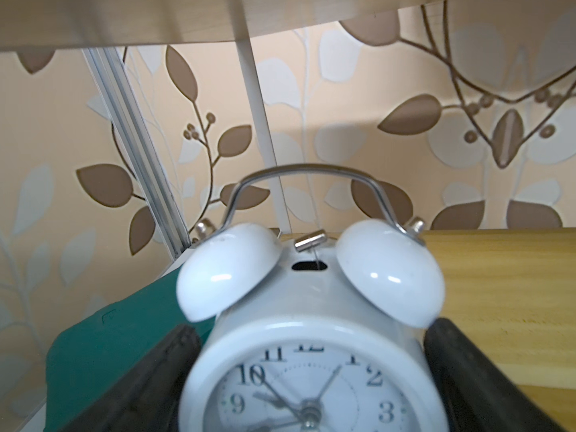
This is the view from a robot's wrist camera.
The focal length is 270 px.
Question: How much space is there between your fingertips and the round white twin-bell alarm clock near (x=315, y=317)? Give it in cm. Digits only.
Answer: 3.0

